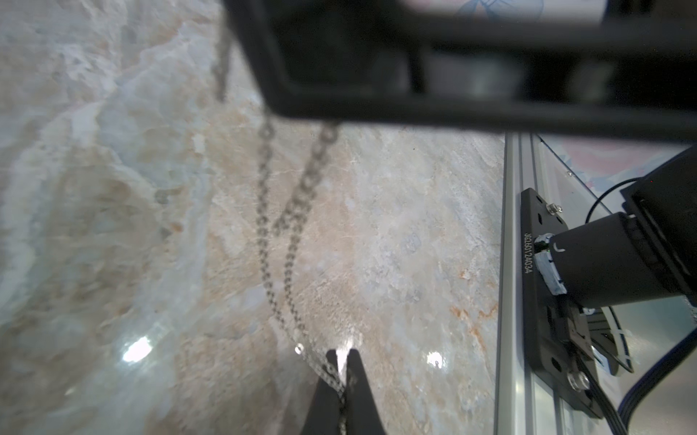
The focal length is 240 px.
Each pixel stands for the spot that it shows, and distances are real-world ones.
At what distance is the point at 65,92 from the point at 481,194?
284 millimetres

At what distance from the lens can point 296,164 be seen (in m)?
0.140

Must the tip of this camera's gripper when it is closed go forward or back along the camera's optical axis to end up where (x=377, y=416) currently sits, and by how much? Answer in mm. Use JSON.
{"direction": "back", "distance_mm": 32}

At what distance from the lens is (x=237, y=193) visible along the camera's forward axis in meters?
0.116

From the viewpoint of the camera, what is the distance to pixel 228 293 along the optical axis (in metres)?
0.097

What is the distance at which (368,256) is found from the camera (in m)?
0.139

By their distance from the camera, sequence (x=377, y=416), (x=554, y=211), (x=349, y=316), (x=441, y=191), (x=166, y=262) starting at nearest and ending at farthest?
(x=377, y=416) < (x=166, y=262) < (x=349, y=316) < (x=441, y=191) < (x=554, y=211)

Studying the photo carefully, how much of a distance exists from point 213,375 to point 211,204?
6.3cm

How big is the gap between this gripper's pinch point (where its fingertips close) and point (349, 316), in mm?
24

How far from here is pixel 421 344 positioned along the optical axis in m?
0.132

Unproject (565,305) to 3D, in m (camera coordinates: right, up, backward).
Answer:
(0.179, -0.063, -0.196)

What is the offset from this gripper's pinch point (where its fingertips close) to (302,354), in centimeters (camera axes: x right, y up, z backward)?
(-1.7, -0.1, -0.6)

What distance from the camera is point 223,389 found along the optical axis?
0.084 metres

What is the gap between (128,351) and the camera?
0.253ft

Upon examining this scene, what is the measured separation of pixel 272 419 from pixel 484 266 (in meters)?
0.173

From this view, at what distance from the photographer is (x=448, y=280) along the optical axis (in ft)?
0.537

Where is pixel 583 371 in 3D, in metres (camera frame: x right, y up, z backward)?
(0.169, -0.099, -0.171)

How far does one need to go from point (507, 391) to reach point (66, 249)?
0.222m

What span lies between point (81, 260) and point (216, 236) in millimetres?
41

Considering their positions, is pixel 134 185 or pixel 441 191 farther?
pixel 441 191

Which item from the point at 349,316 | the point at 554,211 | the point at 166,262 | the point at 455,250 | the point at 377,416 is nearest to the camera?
the point at 377,416

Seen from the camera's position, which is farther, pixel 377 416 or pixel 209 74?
pixel 209 74

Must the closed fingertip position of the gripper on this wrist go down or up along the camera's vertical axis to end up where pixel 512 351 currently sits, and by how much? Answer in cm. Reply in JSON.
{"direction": "down", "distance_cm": 3.3}

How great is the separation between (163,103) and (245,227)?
0.069 meters

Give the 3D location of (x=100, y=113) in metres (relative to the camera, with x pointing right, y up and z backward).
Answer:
(-0.101, 0.042, -0.101)

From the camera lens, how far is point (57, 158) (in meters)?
0.088
